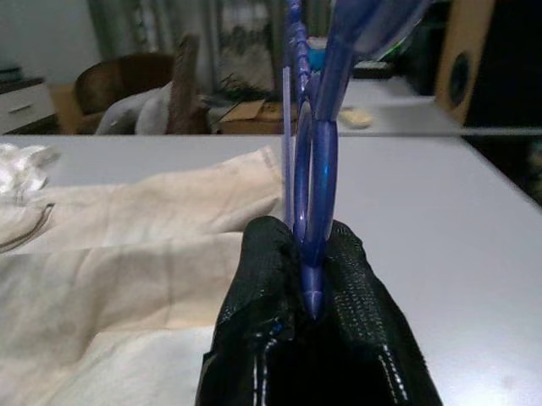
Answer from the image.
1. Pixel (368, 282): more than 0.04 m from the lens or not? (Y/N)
Y.
